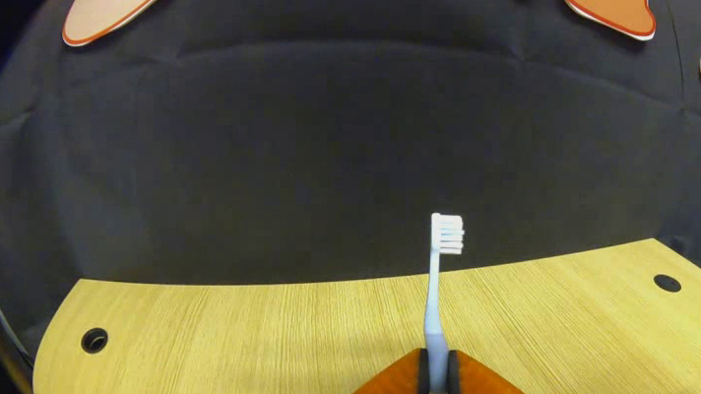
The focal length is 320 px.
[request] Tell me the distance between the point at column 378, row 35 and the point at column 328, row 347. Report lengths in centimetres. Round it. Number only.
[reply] 36
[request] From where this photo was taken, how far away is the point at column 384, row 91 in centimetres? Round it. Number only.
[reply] 28
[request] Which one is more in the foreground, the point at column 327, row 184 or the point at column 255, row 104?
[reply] point at column 255, row 104
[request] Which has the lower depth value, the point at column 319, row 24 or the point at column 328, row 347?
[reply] point at column 319, row 24
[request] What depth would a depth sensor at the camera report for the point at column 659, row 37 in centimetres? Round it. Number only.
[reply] 21
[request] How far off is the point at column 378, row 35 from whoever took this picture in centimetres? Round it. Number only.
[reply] 25
